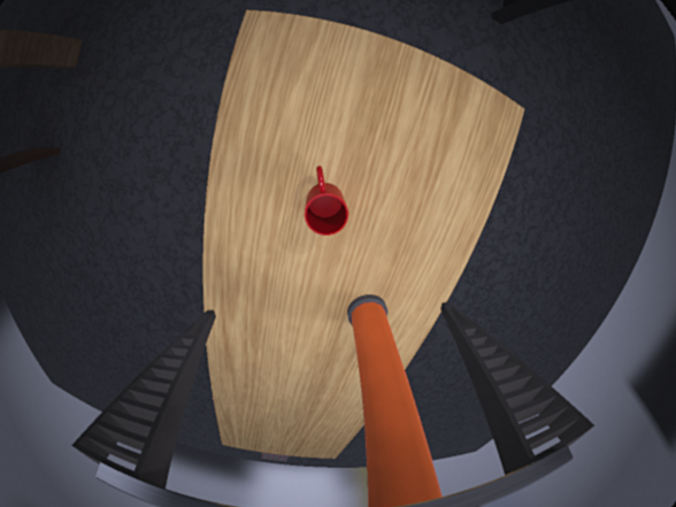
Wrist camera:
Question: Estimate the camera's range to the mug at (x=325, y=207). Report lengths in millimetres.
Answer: 459

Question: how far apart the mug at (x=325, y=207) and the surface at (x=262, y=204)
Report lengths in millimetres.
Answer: 114

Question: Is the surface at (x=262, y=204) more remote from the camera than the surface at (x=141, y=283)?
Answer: no

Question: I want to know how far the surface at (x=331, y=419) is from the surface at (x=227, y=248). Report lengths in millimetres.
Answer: 708

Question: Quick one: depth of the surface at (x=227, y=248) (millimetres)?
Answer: 483

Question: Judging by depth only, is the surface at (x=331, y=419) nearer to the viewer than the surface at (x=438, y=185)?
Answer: no

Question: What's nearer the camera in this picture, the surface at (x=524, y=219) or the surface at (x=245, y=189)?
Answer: surface at (x=245, y=189)

